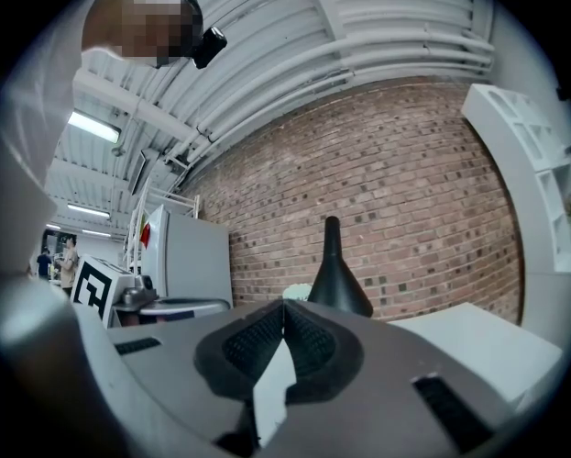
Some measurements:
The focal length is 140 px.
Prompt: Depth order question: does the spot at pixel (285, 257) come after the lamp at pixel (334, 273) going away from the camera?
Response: Yes.

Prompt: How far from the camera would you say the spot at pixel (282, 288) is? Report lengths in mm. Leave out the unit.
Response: 867

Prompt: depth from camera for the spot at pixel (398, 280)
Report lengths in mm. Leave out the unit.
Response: 578

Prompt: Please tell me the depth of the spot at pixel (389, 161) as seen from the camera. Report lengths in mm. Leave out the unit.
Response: 671

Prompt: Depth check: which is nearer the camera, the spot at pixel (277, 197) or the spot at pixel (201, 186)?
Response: spot at pixel (277, 197)

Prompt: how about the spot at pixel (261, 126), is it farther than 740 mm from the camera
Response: Yes.

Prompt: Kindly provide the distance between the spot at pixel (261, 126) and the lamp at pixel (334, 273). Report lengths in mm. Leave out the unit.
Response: 1570

